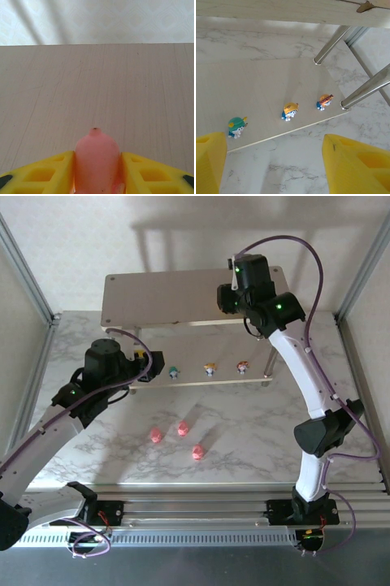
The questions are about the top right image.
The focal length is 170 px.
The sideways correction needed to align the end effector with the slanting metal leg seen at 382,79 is 0.232 m right.
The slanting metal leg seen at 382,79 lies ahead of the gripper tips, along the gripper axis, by 0.265 m.
